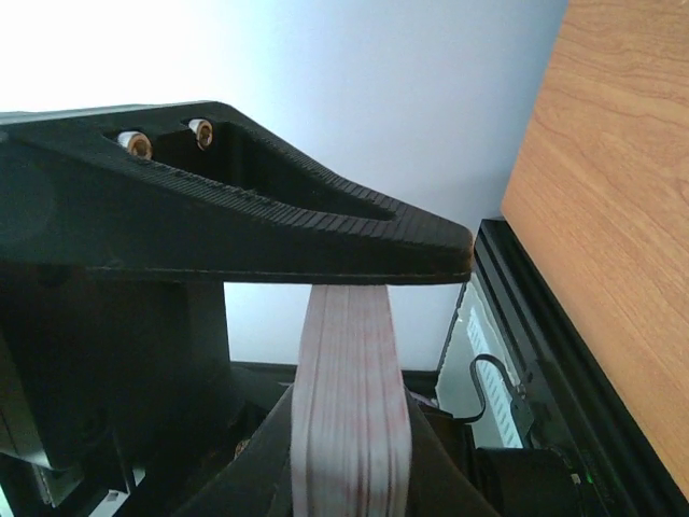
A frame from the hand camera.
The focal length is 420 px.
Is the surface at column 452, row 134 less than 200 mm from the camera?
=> no
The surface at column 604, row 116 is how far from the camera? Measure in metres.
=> Roughly 0.282 m.
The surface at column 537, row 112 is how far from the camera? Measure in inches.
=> It's roughly 14.8 in from the lens.
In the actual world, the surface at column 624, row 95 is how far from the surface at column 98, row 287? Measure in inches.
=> ~12.1 in
